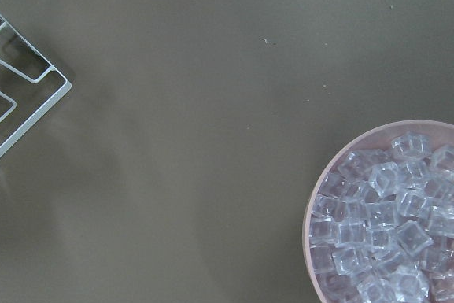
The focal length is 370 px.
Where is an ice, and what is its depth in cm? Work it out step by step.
Position in the image: (411, 145)
Edge pixels: (391, 145), (430, 145)
Size in the image = 430 − 391 = 39 px
Real size ≈ 3.3 cm
Distance from the camera = focal length × real size / size in the image = 370 × 3.3 / 39 = 31.3 cm
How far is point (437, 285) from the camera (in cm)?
34.1
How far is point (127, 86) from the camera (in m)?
0.41
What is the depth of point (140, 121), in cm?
40.5
